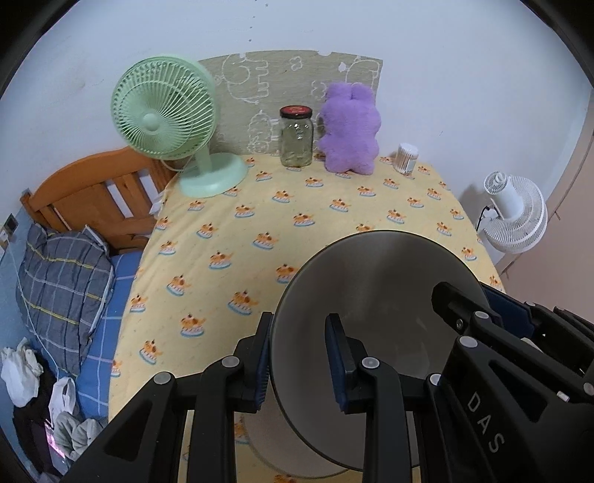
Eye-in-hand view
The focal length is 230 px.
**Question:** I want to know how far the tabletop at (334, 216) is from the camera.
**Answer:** About 41.3 cm.

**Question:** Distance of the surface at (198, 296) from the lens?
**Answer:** Roughly 31.4 cm from the viewpoint.

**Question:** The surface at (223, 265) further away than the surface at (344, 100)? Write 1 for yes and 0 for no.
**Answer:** 0

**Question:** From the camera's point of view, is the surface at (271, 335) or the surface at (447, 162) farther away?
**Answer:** the surface at (447, 162)

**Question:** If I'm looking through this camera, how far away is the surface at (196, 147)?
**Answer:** 34.4 cm or so.

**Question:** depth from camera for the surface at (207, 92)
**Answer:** About 25.2 cm from the camera.

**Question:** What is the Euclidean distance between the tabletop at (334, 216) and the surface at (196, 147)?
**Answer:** Looks like 28.5 cm.

